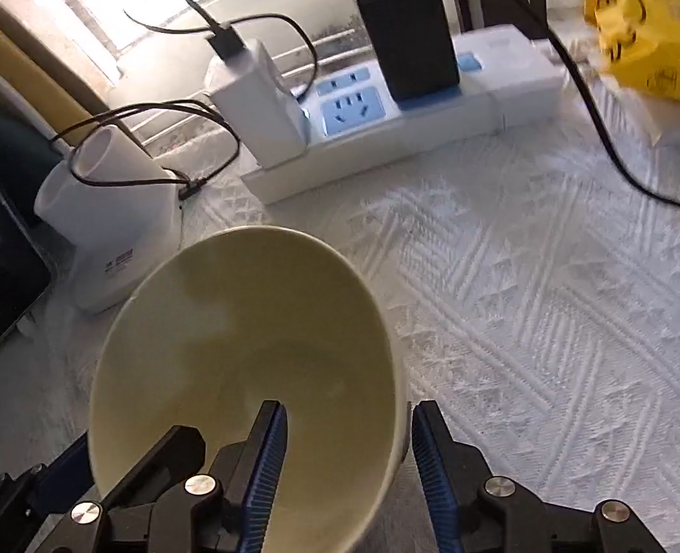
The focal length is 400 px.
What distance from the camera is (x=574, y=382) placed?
129mm

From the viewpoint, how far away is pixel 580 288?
0.144 m

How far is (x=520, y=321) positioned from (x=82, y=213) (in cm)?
26.0

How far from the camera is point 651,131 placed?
0.489 feet

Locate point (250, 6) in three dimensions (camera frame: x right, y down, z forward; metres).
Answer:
(-0.369, -1.111, 1.327)

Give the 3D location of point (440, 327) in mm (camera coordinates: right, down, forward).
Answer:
(42, 21, 160)

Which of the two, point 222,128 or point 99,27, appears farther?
point 99,27

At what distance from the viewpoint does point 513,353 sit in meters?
0.144

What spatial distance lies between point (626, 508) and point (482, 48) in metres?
0.233

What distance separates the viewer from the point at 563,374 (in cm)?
13.3

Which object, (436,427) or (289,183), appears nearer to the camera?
(436,427)

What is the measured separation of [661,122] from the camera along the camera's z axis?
143 mm

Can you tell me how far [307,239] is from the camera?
0.121m

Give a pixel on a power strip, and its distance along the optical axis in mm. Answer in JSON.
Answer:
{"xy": [392, 142], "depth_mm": 198}

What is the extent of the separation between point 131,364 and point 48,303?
0.701 ft

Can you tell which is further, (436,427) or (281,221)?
(281,221)

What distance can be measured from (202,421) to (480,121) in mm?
198

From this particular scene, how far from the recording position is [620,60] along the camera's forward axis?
5.24 inches
